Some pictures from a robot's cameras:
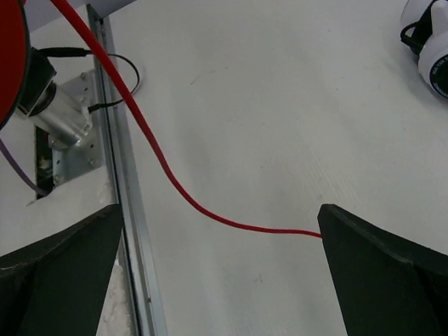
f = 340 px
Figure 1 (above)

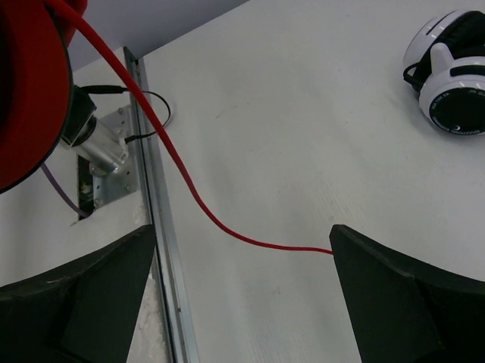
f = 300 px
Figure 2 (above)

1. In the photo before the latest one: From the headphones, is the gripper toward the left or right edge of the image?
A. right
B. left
B. left
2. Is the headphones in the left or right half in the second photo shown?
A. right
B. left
A. right
